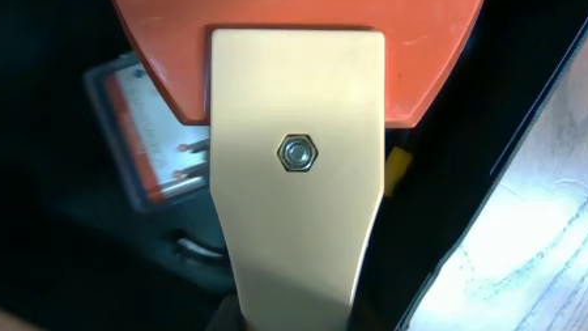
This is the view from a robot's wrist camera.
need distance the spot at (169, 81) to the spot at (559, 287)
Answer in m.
0.236 m
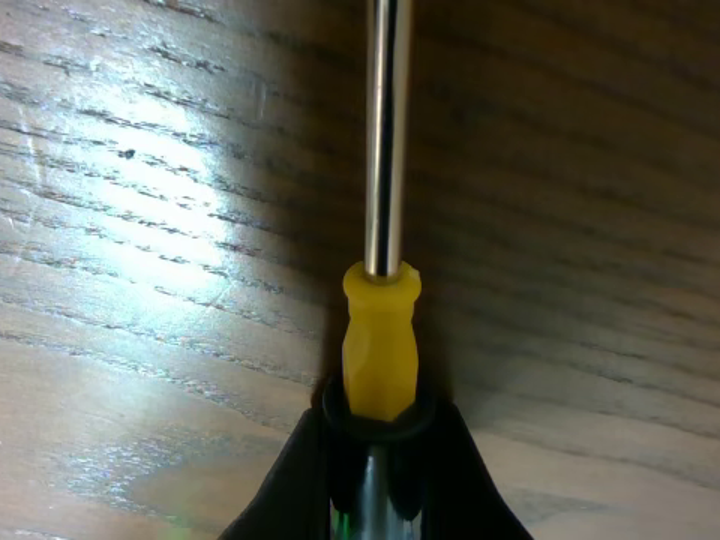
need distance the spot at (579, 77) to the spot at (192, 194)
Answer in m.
0.052 m
